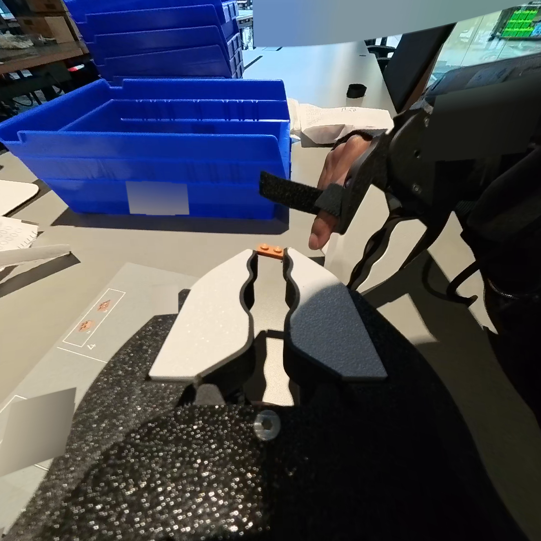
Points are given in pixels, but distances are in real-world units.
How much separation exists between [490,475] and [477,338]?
0.094 metres

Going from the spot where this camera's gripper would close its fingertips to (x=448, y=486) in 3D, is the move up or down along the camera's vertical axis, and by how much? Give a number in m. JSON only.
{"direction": "down", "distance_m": 0.050}

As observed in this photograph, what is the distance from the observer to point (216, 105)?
354 mm

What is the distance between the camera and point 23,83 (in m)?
1.269

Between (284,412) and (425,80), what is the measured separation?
5.431 feet

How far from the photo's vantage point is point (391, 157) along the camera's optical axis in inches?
6.08

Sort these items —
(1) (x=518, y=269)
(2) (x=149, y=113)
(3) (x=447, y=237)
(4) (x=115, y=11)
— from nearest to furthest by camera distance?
(1) (x=518, y=269) < (3) (x=447, y=237) < (2) (x=149, y=113) < (4) (x=115, y=11)

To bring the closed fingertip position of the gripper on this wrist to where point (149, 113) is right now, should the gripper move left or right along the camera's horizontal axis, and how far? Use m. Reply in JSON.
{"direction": "left", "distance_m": 0.197}

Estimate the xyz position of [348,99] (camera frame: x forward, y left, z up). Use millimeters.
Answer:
(703, -243, 530)

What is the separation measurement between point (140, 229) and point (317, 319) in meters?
0.274

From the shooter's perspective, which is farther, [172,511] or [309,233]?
[309,233]

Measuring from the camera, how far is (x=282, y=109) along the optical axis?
13.98 inches

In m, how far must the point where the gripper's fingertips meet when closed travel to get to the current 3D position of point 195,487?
0.114

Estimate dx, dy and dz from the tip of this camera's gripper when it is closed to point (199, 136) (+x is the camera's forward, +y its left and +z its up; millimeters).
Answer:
(63, 64, 111)

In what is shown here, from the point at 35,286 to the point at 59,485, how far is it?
266 mm

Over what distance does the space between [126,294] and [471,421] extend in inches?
11.36

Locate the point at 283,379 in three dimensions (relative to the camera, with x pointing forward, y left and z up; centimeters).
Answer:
(16.9, -0.9, -8.1)

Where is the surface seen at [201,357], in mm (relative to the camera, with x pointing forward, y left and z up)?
(67, 21, -26)

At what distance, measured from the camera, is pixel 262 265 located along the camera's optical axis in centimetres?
24.1

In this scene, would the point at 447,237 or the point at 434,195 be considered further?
the point at 447,237

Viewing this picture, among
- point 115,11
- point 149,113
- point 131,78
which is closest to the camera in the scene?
point 149,113

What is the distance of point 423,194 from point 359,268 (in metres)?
0.071

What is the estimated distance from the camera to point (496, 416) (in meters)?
0.154

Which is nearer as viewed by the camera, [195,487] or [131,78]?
[195,487]

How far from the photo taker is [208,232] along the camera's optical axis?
275mm

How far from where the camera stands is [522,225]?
19.9cm

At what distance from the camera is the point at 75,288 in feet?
0.732
